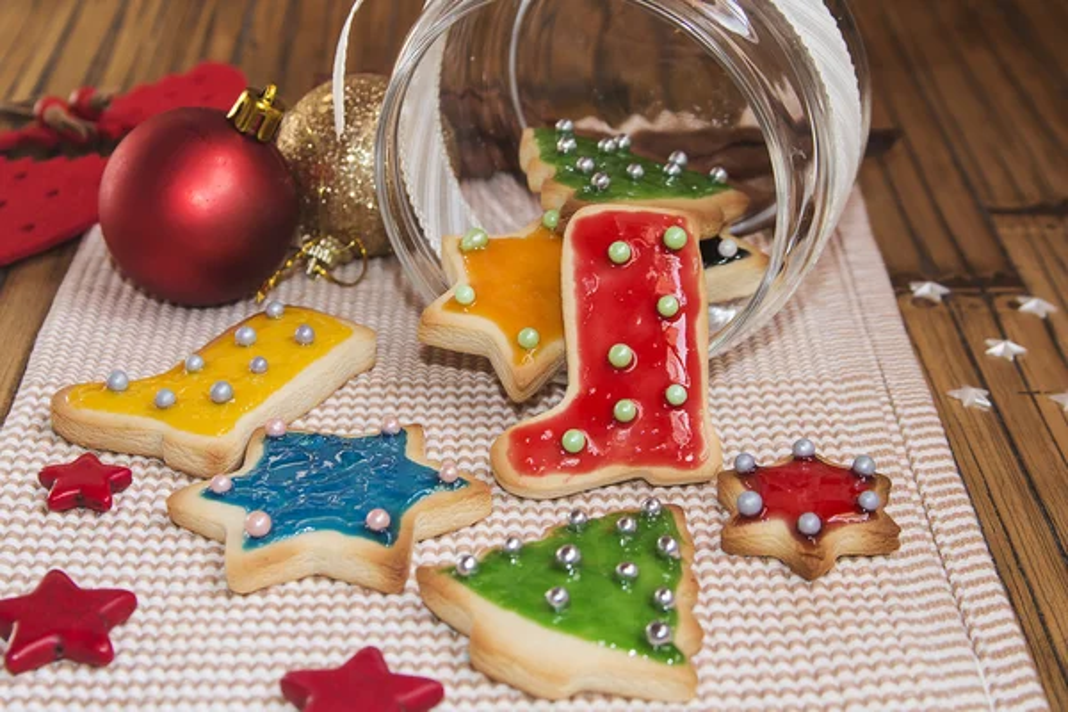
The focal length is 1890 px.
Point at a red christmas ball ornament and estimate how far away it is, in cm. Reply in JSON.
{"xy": [200, 202], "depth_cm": 48.1}
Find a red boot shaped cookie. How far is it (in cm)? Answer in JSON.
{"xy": [623, 364], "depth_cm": 44.3}
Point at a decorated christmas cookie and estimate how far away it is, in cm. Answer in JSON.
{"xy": [219, 392], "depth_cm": 45.0}
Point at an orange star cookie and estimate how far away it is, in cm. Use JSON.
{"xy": [502, 303], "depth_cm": 46.1}
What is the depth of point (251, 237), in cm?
49.0
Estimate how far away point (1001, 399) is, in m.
0.488
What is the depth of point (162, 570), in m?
0.417
